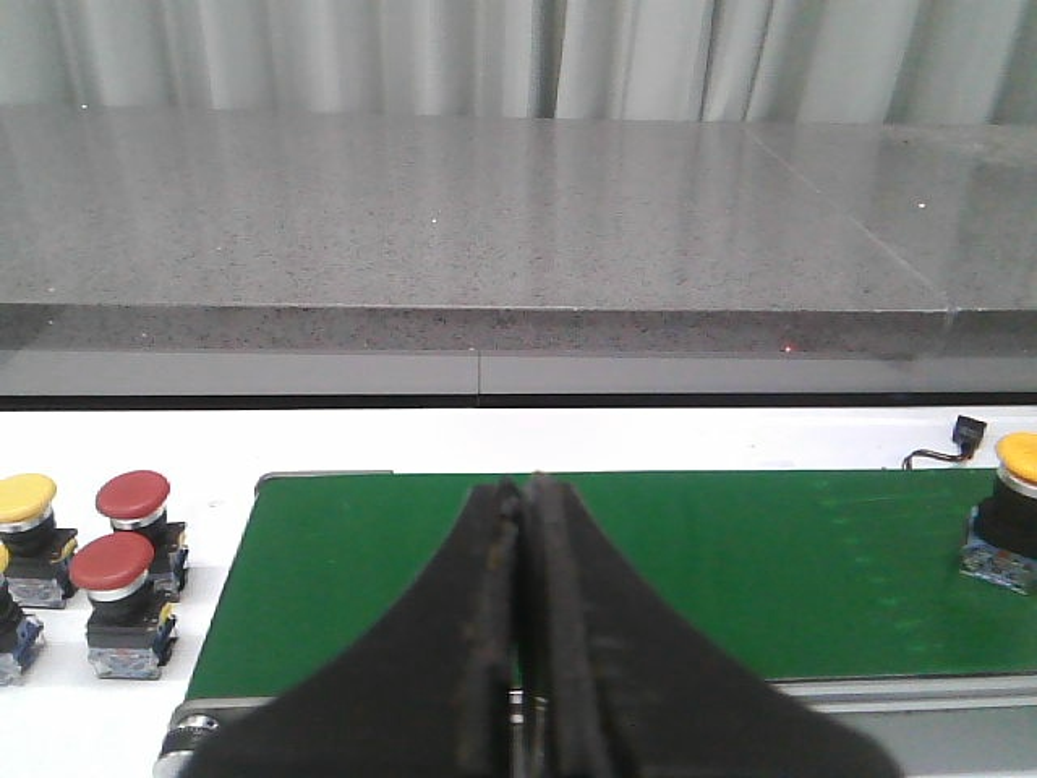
The red button @ (138, 493) measures 0.037 m across.
The yellow button @ (26, 495) appears at a camera distance of 0.439 m.
The straight-line distance between the red button @ (138, 493) and the green conveyor belt @ (815, 574) is 0.366 m.
